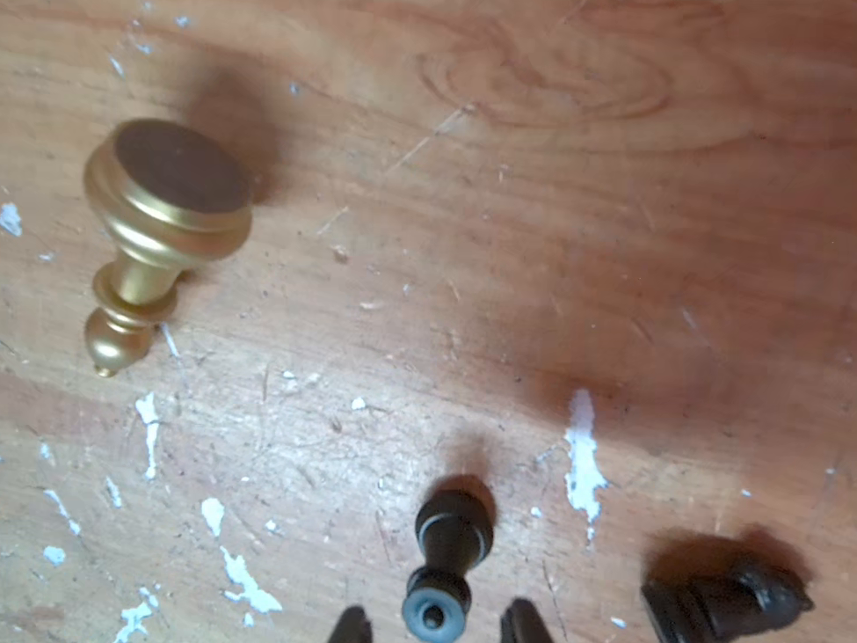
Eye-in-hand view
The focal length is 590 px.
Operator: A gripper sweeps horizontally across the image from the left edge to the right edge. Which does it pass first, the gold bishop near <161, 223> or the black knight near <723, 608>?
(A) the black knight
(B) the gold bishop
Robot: (B)
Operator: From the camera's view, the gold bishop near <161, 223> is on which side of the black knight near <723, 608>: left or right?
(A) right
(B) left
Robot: (B)
